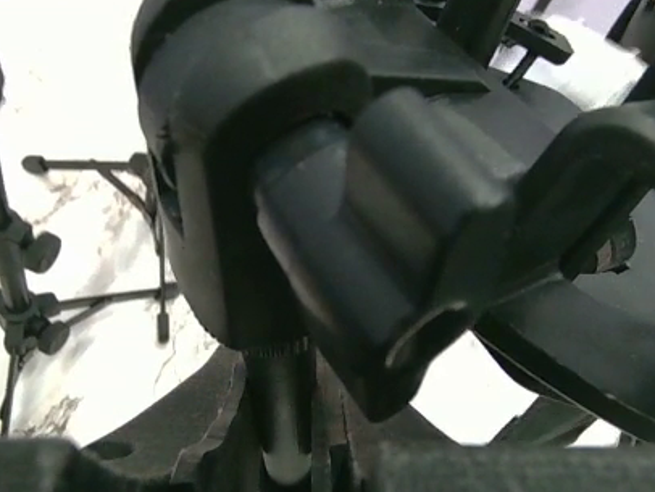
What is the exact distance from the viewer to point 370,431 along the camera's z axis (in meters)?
0.08

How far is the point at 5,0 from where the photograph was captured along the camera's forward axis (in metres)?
0.61

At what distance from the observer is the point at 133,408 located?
0.43 metres

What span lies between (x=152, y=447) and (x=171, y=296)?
0.42 metres

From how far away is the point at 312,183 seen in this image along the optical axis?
6.2 cm

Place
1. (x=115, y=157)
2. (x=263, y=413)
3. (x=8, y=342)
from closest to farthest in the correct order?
(x=263, y=413), (x=8, y=342), (x=115, y=157)

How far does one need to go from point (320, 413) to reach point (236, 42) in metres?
0.05

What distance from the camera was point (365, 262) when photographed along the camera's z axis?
0.06 m

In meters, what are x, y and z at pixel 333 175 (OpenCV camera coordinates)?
(0.001, -0.007, 0.062)

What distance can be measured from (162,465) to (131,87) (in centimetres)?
58.2

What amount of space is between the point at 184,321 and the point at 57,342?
0.353ft

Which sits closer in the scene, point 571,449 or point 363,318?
point 571,449

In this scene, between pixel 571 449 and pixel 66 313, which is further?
pixel 66 313

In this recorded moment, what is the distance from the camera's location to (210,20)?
7.1 cm

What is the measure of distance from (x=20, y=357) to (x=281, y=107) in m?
0.38

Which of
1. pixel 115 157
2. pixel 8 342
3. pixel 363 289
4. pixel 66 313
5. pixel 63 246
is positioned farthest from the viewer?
pixel 115 157

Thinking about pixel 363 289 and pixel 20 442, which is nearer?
pixel 20 442

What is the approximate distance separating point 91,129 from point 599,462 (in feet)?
1.90

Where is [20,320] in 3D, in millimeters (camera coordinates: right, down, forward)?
(-183, 44, 371)

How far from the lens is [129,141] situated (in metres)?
0.56

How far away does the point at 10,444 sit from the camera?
0.114ft

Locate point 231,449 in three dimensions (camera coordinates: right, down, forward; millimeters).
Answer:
(-12, 26, 81)

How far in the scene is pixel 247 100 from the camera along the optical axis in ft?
0.20
